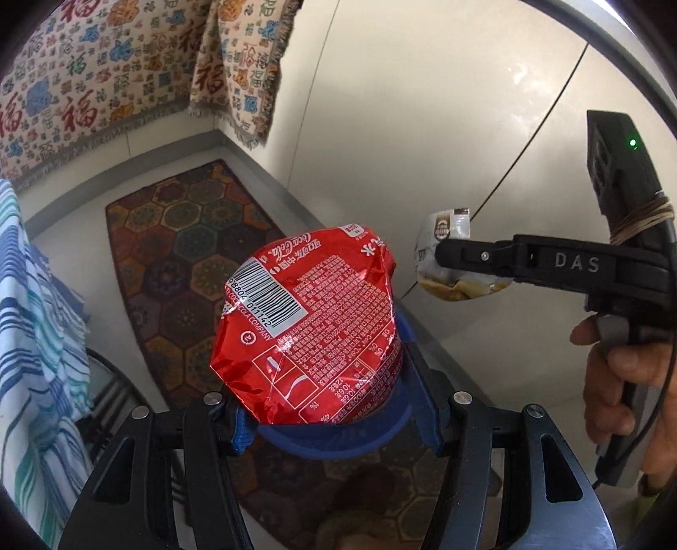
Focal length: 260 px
Of the two, the spot at pixel [332, 138] and the spot at pixel [265, 120], the farther is the spot at pixel [265, 120].
Between the spot at pixel [152, 399] and the spot at pixel [229, 238], the distance is 19.7in.
Between the spot at pixel [152, 399] and the spot at pixel [320, 239], the lens is nearest to the spot at pixel [320, 239].
